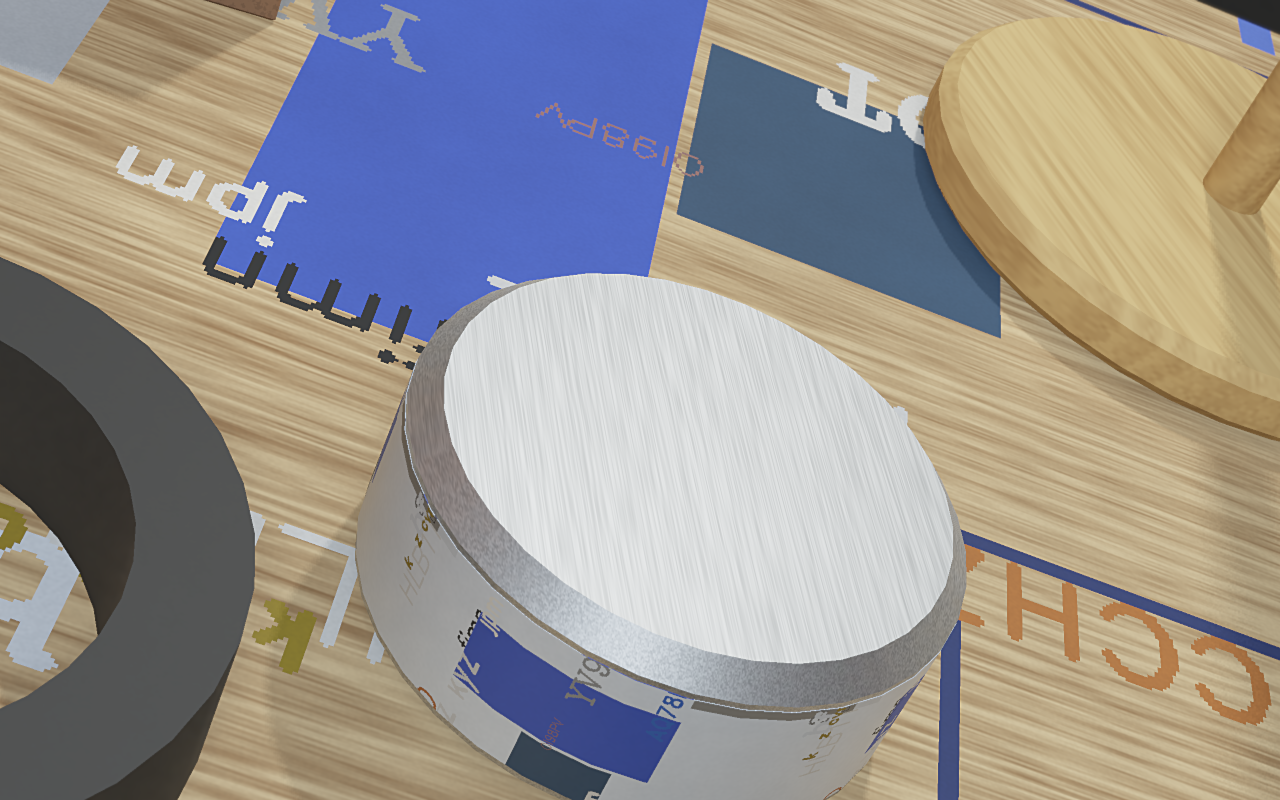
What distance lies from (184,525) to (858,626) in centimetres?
9.0

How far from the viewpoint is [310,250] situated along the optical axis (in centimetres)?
37.0

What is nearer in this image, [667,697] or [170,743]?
[170,743]

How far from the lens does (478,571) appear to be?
11.16 inches

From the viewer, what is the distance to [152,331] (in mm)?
341

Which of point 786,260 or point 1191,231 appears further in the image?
point 1191,231

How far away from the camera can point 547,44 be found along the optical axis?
1.465ft

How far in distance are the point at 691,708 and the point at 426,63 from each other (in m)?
0.18

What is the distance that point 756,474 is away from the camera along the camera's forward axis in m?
0.31

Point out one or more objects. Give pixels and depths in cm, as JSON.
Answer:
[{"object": "can", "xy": [655, 545], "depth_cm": 29.2}]

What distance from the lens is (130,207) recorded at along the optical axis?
36.1 centimetres

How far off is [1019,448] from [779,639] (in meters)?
0.13

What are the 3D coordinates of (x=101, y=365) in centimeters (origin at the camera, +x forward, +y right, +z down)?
(29.6, -7.3, -0.5)

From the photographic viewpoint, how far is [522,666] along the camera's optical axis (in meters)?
0.28

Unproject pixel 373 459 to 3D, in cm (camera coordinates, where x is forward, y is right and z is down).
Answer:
(33.7, -4.1, 0.9)

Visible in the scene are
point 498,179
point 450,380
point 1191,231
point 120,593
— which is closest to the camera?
point 120,593

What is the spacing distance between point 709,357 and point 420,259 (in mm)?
73

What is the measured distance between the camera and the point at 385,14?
43.3 cm
